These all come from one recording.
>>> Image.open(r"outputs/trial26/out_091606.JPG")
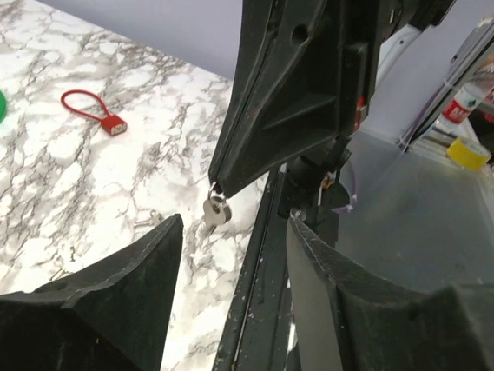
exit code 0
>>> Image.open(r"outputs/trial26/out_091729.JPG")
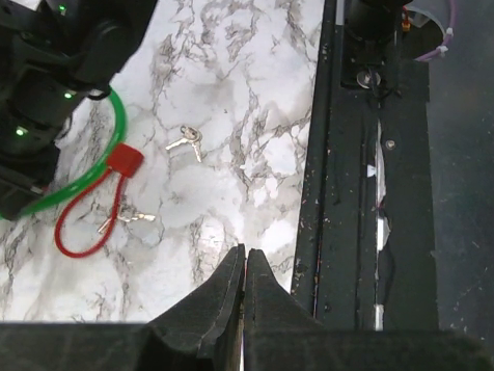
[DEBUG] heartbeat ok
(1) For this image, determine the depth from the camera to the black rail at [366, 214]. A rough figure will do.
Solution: 45 centimeters.
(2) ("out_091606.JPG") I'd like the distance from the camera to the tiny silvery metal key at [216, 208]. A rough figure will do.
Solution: 17 centimeters.
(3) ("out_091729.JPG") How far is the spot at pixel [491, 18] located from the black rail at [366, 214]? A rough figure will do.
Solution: 37 centimeters.
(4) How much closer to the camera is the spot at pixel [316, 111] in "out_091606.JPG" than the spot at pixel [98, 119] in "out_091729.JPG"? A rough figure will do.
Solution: 33 centimeters.
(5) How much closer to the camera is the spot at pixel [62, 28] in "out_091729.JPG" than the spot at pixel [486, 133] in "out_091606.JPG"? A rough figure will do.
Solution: 106 centimeters.
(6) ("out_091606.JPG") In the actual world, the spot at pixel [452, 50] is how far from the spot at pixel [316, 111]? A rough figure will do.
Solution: 71 centimeters.
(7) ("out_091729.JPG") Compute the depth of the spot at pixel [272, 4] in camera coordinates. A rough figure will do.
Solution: 60 centimeters.
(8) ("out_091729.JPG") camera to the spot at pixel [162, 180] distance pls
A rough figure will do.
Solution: 48 centimeters.
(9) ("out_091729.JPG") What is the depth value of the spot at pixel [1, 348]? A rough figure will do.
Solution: 3 centimeters.
